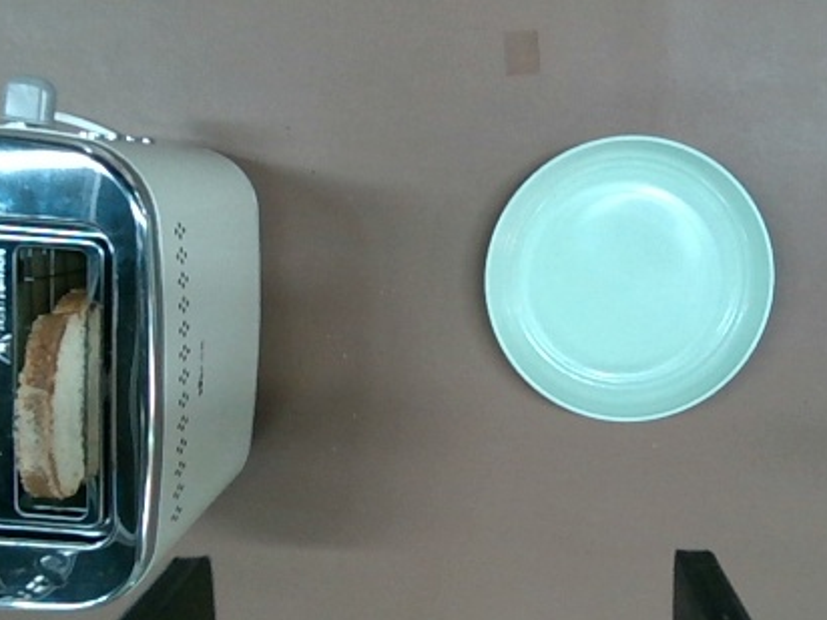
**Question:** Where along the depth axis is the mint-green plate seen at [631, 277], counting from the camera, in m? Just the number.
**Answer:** 0.550

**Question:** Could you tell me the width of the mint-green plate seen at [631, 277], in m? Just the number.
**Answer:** 0.202

